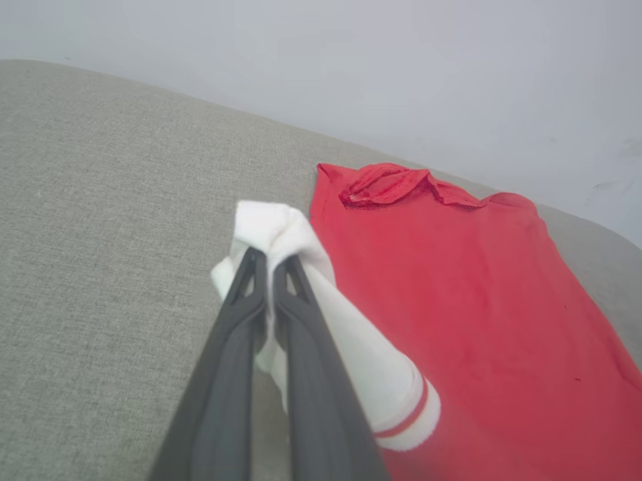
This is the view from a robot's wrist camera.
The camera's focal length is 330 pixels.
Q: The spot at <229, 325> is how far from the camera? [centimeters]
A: Approximately 6.9cm.
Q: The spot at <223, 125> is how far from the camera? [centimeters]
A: About 37.3cm.
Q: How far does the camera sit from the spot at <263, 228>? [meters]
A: The camera is 0.094m from the spot at <263, 228>.
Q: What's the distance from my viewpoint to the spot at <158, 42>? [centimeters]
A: It's about 49.4cm away.
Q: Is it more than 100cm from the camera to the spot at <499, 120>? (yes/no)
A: No.
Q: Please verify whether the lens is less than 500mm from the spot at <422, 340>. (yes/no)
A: Yes.
